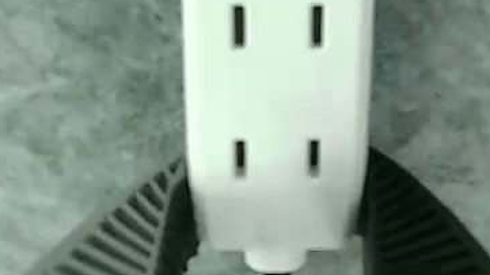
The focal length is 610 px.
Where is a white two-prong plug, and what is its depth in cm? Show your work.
Location: (278, 30)
Opposite edges: (186, 115), (368, 115)
Span in the image = 368 − 186 = 182 px
Real span ≈ 3.0 cm
Distance = focal length × real span ÷ span in the image = 610 × 3.0 ÷ 182 = 10.1 cm
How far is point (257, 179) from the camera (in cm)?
10.4
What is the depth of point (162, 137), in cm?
12.4
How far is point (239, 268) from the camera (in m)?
0.133
